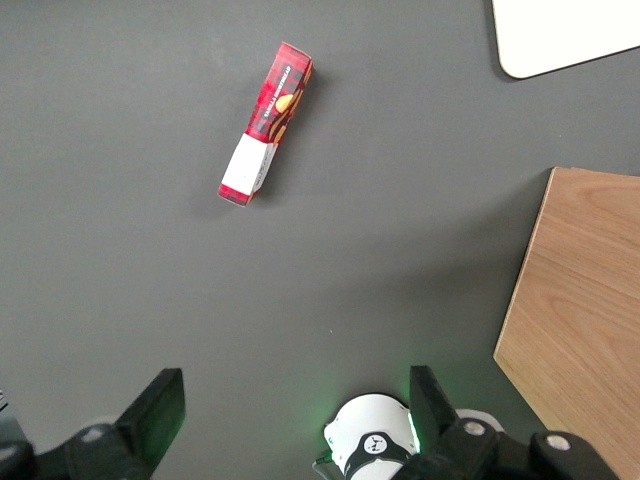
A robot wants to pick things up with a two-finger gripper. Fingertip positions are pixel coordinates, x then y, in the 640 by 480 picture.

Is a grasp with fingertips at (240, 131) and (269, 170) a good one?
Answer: Yes

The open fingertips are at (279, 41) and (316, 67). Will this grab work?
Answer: No

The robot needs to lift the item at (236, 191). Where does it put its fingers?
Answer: [[244, 118], [282, 138]]

